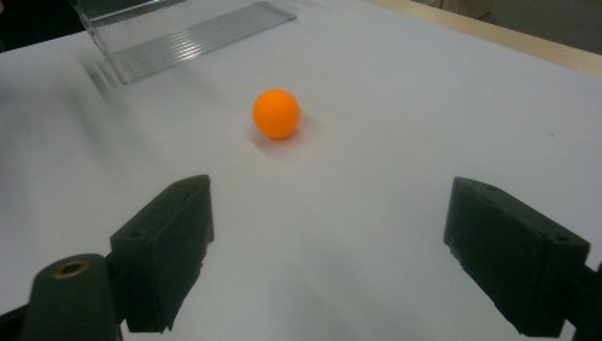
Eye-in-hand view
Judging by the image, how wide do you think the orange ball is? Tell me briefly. The orange ball measures 0.038 meters across.
